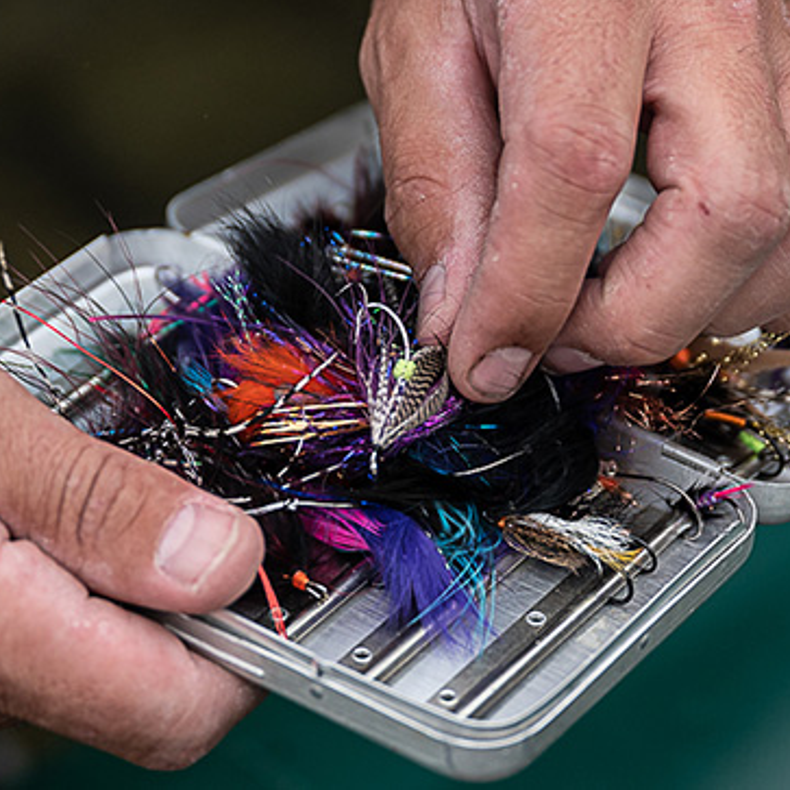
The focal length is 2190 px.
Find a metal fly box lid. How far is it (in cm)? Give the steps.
Position in the image: (532, 595)
Edges: (1, 307), (688, 612)
Span in the image = sqrt((688 - 1)^2 + (612 - 307)^2) = 752 px
Real span ≈ 13.8 cm
Depth = focal length * real span / span in the image = 2190 * 13.8 / 752 = 40.2 cm
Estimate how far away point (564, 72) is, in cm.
40.5
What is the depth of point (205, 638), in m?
0.40
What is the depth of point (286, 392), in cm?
43.5
